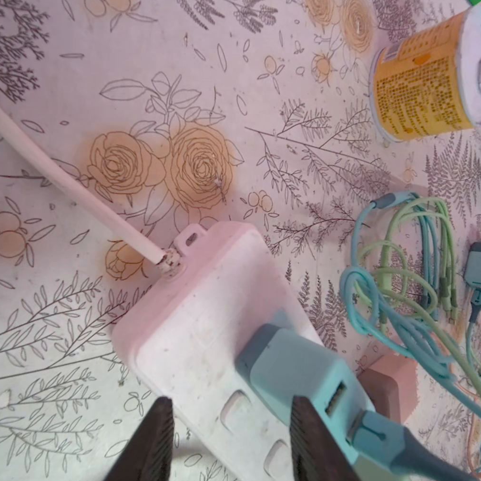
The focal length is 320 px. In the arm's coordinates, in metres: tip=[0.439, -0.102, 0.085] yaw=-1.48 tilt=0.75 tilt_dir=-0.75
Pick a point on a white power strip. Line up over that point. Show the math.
White power strip: at (182, 337)
Spot straight below the gripper: (171, 368)
Offset right in the picture ~ 0.005 m
Offset up in the picture ~ 0.011 m
Picture right, in the arm's axes = (cos(yaw), sin(yaw)) = (cos(-1.48), sin(-1.48)) = (0.091, -0.996)
Picture up, in the arm's axes = (-sin(yaw), cos(yaw)) = (0.996, 0.091)
Move = offset right * picture right + offset up * picture up = 0.005 * (0.091, -0.996) + 0.011 * (0.996, 0.091) = (0.011, -0.004) m
Target = tip + move = (0.439, -0.102) + (0.011, -0.004) = (0.450, -0.106) m
Distance to move = sqrt(0.011**2 + (-0.004)**2) = 0.012 m
Lined up before moving (within 0.02 m)? 0.012 < 0.02, so yes
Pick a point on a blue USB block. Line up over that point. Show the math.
Blue USB block: at (287, 366)
Spot straight below the gripper: (171, 368)
Offset right in the picture ~ 0.036 m
Offset up in the picture ~ 0.001 m
Picture right, in the arm's axes = (cos(yaw), sin(yaw)) = (cos(-1.48), sin(-1.48)) = (0.091, -0.996)
Picture up, in the arm's axes = (-sin(yaw), cos(yaw)) = (0.996, 0.091)
Move = offset right * picture right + offset up * picture up = 0.036 * (0.091, -0.996) + 0.001 * (0.996, 0.091) = (0.004, -0.036) m
Target = tip + move = (0.439, -0.102) + (0.004, -0.036) = (0.443, -0.138) m
Distance to move = sqrt(0.004**2 + (-0.036)**2) = 0.036 m
Lined up before moving (within 0.02 m)? 0.036 >= 0.02, so no
